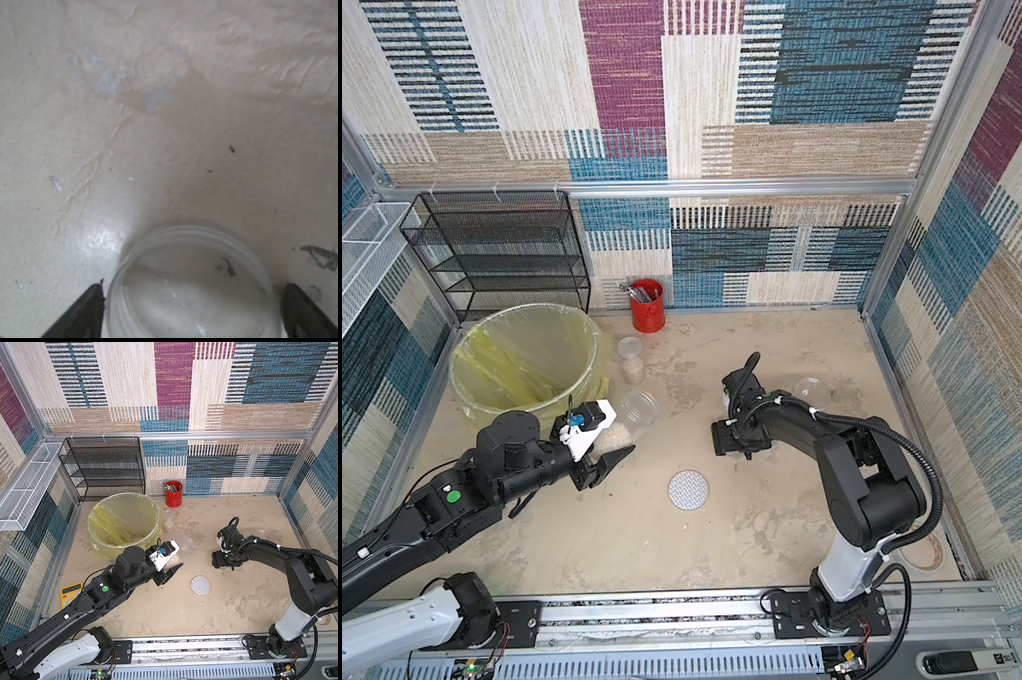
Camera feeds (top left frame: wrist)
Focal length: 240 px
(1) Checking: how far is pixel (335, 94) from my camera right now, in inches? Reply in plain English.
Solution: In camera coordinates, pixel (335, 94) has a depth of 3.0 inches.
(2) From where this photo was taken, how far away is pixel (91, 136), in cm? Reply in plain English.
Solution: The range from the camera to pixel (91, 136) is 10.1 centimetres.
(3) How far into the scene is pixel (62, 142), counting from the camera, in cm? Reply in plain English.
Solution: Along the camera's viewing axis, pixel (62, 142) is 10.4 centimetres out.
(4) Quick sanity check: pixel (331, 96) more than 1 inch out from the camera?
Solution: yes
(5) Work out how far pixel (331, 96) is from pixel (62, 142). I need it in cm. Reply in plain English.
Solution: The direct distance between pixel (331, 96) and pixel (62, 142) works out to 10.5 centimetres.
